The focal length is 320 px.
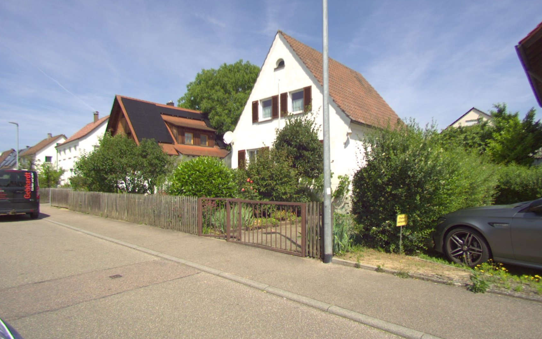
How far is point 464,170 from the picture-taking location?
234 inches

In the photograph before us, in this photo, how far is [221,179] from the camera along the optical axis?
10116mm

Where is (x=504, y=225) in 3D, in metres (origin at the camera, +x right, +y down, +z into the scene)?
(3.48, 0.81, 4.83)

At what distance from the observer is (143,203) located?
10.4 metres

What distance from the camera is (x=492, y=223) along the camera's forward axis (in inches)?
197

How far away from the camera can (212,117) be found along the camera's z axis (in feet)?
118

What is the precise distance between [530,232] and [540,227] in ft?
0.48

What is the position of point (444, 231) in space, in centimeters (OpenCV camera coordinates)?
(311, 109, 581)

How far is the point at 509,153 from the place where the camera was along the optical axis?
20.3 meters

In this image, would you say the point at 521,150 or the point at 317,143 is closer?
the point at 317,143

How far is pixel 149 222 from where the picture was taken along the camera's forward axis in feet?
33.3

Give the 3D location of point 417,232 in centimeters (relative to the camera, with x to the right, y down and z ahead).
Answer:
(271, 113, 594)

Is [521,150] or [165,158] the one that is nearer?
[165,158]

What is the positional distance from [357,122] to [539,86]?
31.9ft

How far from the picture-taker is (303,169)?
1182cm

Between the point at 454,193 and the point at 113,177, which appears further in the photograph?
the point at 113,177

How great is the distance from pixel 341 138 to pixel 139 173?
954 centimetres

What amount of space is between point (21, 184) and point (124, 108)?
18.3 metres

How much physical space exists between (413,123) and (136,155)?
12.3 metres

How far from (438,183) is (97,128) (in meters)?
45.0

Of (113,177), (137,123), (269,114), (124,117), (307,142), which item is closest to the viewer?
(307,142)

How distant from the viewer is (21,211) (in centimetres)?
1197

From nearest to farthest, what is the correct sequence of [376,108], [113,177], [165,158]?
[113,177] → [165,158] → [376,108]
